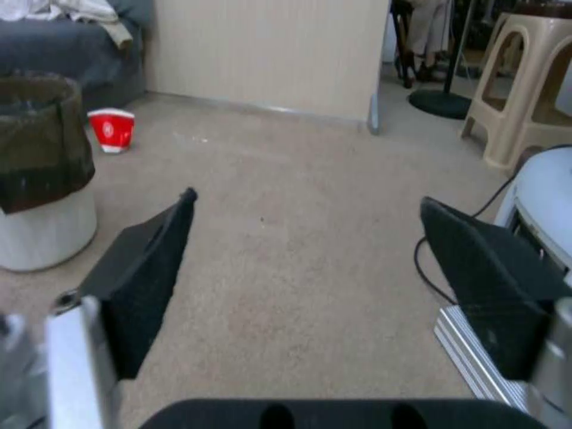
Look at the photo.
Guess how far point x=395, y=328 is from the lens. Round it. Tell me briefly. Looks like 21in.
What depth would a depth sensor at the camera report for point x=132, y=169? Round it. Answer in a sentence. I'd estimate 37in.
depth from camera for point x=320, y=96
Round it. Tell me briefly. About 56in from the camera.
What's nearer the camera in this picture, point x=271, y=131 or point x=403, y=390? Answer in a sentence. Point x=403, y=390 is nearer the lens.
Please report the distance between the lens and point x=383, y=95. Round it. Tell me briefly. 73in.
